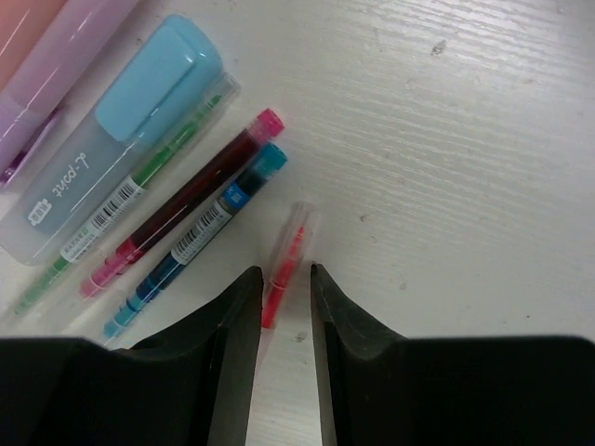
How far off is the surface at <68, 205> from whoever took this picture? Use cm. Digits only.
13.7
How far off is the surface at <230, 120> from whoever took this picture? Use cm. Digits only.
13.3
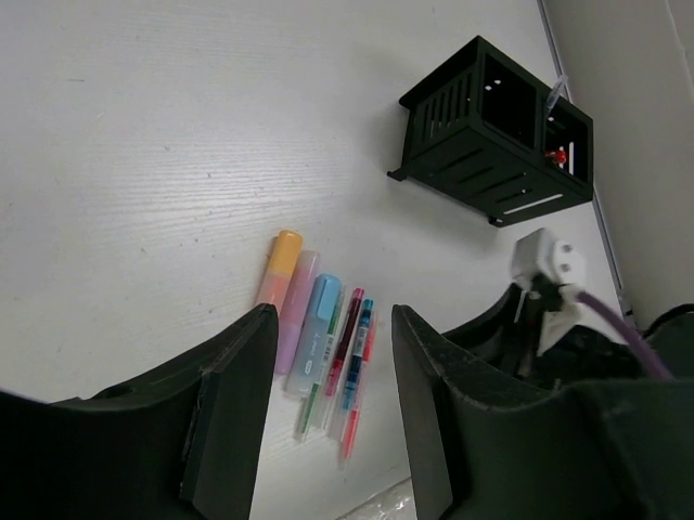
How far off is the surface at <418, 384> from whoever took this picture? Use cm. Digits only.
9.7
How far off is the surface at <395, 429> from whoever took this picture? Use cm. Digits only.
43.6
